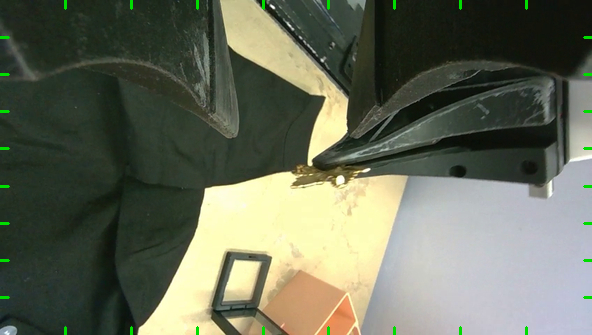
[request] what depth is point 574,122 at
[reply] 15.1 centimeters.
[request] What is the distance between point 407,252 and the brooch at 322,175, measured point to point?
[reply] 58.0 centimeters.
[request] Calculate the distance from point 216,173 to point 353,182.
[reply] 29.4 centimeters.
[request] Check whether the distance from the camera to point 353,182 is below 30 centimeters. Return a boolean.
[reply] False
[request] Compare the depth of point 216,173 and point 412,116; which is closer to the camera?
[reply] Point 412,116.
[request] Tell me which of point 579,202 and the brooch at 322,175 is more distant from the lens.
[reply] Point 579,202.
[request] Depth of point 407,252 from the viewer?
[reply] 66.5 centimeters.
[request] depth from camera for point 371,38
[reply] 10.4 centimeters.
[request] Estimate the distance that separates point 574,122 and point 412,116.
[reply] 7.8 centimeters.
